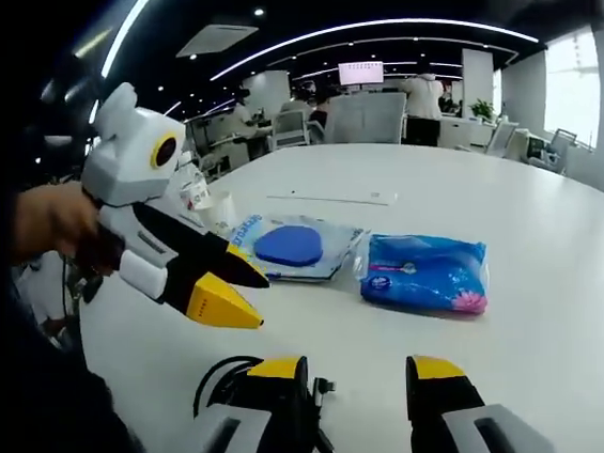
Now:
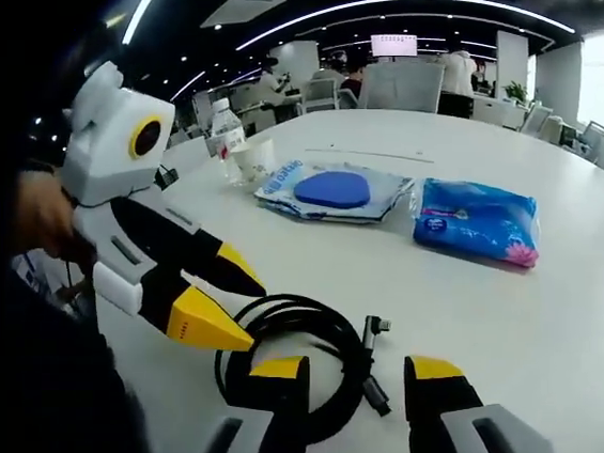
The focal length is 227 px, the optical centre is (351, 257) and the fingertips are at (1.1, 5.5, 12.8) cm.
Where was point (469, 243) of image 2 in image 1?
[415, 298]
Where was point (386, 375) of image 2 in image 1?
[331, 428]
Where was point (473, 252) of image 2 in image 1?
[419, 306]
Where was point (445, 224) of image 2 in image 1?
[388, 283]
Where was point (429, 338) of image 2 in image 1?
[375, 393]
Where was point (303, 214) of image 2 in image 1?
[261, 273]
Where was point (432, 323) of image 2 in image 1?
[377, 380]
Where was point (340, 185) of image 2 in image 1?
[295, 241]
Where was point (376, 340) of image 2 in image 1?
[324, 399]
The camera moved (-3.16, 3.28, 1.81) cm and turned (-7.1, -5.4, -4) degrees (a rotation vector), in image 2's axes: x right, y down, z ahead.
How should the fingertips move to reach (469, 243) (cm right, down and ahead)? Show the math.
Same point in image 1: (415, 298)
Lens distortion: too large to triangulate
Depth: about 19.7 cm
Right of the camera: about 11.4 cm
Down from the camera: about -1.4 cm
From the fingertips = (right, down, depth) - fingertips = (11.4, -1.4, 19.7) - (1.1, 5.5, 12.8) = (10.3, -6.9, 6.9) cm
Would the fingertips close on that exact spot? no
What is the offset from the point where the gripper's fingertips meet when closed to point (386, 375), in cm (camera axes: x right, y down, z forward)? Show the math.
Same point in image 1: (331, 428)
Lens distortion: too large to triangulate
Depth: about 14.0 cm
Right of the camera: about 2.4 cm
Down from the camera: about 8.1 cm
From the fingertips = (right, down, depth) - fingertips = (2.4, 8.1, 14.0) - (1.1, 5.5, 12.8) = (1.3, 2.6, 1.2) cm
Would the fingertips close on that exact spot? no
